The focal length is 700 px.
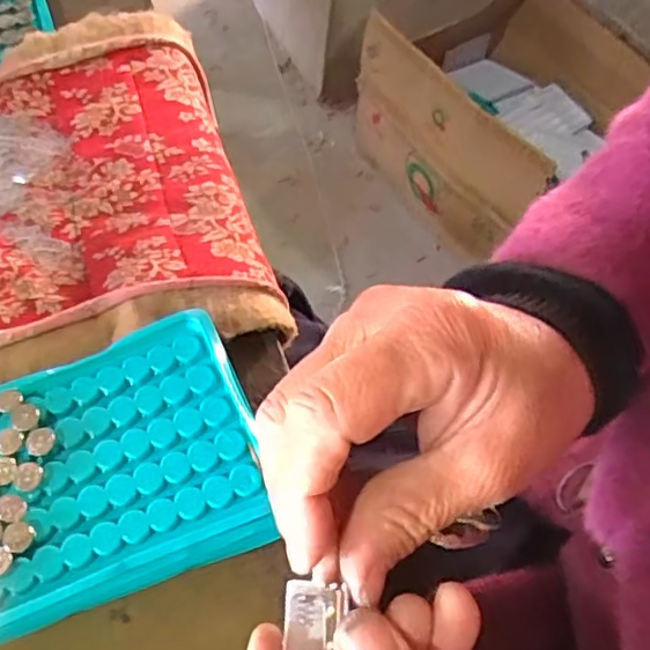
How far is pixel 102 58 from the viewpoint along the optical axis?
40.1cm

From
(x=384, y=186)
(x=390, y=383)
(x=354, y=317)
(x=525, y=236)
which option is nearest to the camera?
(x=390, y=383)

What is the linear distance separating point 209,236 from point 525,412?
0.595ft

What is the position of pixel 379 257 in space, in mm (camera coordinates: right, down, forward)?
(90, -116, 1260)

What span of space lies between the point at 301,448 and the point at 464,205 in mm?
966

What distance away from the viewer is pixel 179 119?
15.31 inches

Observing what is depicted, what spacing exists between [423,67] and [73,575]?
986mm

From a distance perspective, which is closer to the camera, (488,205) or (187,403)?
(187,403)

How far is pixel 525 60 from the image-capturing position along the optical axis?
122.7cm

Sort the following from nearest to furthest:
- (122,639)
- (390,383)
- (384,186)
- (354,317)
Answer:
(390,383)
(354,317)
(122,639)
(384,186)

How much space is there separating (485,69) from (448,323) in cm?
125.4

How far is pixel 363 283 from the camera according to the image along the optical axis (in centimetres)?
125.0

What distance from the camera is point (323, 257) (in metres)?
1.222

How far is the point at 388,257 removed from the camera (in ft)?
4.158

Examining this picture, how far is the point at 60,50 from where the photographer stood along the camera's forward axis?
15.49 inches

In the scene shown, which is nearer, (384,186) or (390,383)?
(390,383)

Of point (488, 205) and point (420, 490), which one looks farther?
point (488, 205)

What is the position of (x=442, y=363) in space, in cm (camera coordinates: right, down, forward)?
(3.2, 1.1, 20.7)

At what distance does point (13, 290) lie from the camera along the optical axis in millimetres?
320

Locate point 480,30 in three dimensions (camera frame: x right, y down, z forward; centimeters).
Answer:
(25.3, -49.3, 126.3)

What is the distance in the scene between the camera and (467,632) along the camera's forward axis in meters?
0.208

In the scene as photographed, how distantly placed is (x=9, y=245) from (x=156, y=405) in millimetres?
128

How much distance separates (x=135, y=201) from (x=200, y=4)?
1.342m
